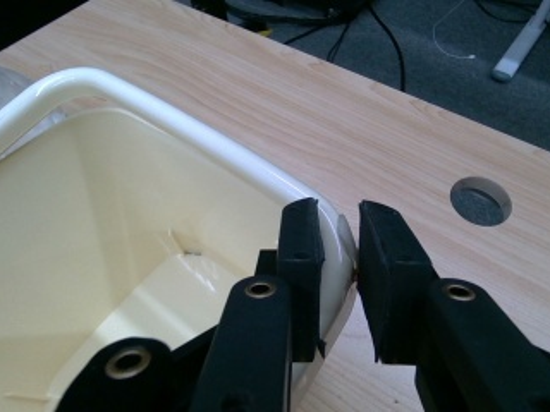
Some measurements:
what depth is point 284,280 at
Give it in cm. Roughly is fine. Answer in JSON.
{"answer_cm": 7}

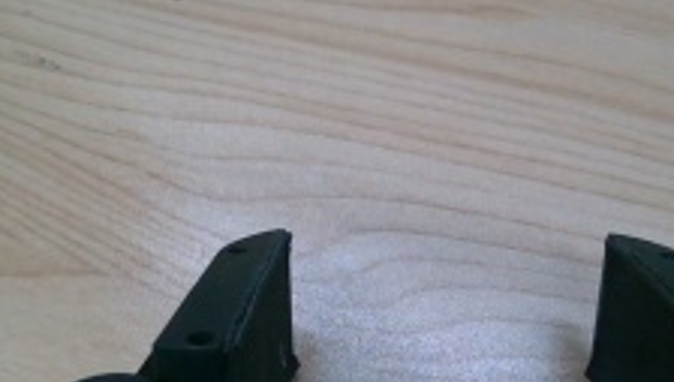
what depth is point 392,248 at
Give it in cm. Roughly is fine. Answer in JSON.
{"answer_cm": 12}

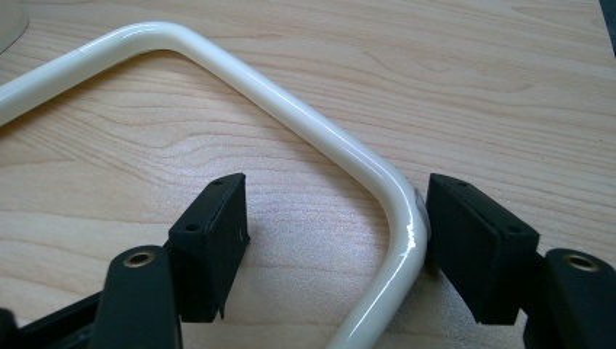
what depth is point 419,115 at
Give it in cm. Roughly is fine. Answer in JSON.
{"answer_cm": 13}

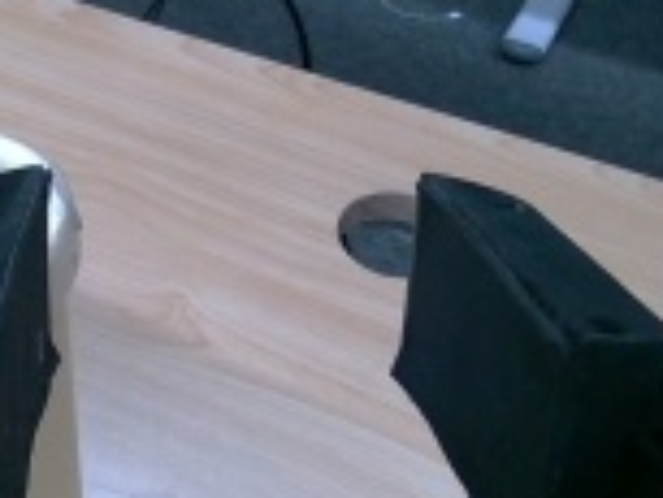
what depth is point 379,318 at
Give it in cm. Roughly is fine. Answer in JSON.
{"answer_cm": 38}

